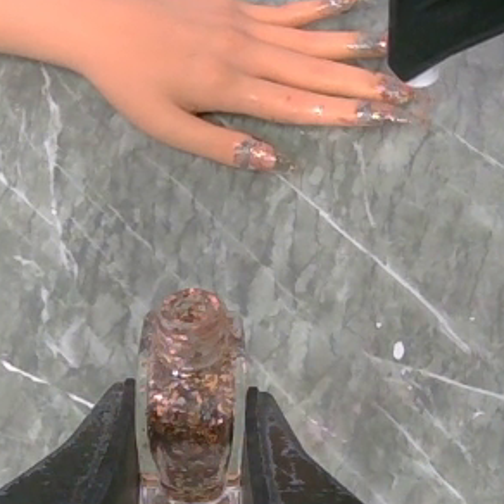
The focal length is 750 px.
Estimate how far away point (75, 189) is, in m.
0.40
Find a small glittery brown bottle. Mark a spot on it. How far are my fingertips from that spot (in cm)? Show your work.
Where the fingertips would meet: at (200, 405), depth ≈ 14.9 cm
Small glittery brown bottle: at (189, 385), depth ≈ 13.3 cm
Forward = object depth - fingertip depth = 13.3 - 14.9 = -1.6 cm
Right of the fingertips ≈ -0.1 cm
Down from the fingertips ≈ -0.5 cm
Straight-line distance = sqrt(forward^2 + right^2 + down^2) = sqrt((-1.6)^2 + (-0.1)^2 + (-0.5)^2) = 1.7 cm
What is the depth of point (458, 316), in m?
0.36
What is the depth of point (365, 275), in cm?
36.9
